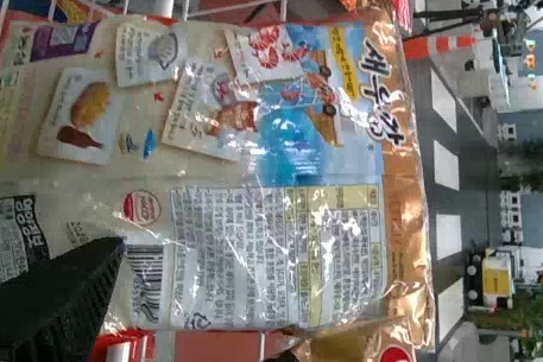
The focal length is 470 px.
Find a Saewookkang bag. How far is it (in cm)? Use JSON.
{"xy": [248, 156], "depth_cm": 19.6}
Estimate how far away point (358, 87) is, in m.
0.218
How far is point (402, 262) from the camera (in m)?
0.201
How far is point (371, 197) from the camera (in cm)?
20.3
